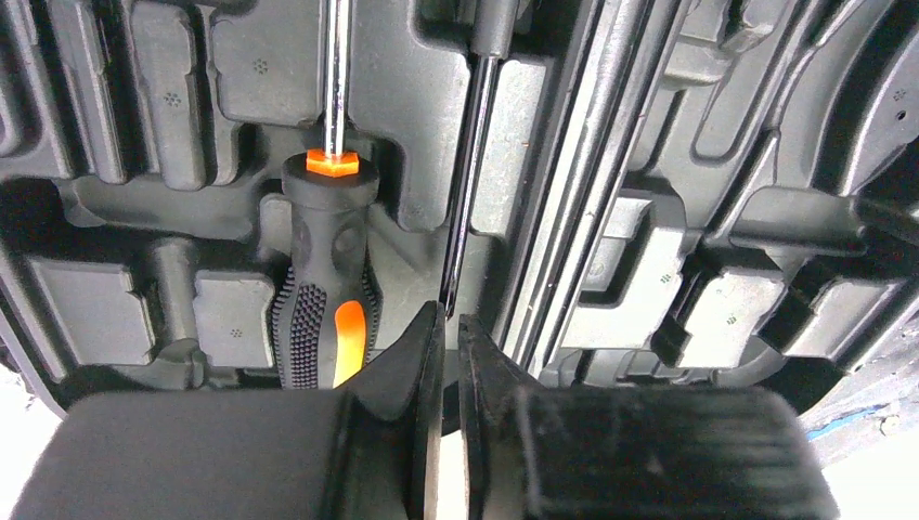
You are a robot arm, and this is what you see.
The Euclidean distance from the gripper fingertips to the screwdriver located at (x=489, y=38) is 8.2 centimeters.
